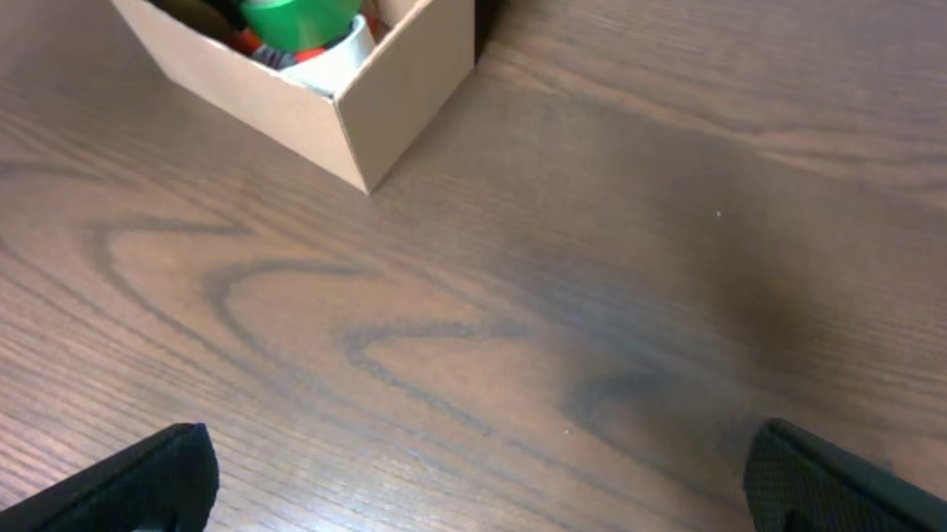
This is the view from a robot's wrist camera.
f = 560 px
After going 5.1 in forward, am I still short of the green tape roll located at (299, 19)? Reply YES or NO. YES
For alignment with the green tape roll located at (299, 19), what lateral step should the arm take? left: 4.3 in
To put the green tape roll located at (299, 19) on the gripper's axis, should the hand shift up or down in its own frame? up
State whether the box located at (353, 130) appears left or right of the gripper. left
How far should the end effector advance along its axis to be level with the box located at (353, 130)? 9.7 in
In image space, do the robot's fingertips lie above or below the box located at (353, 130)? below
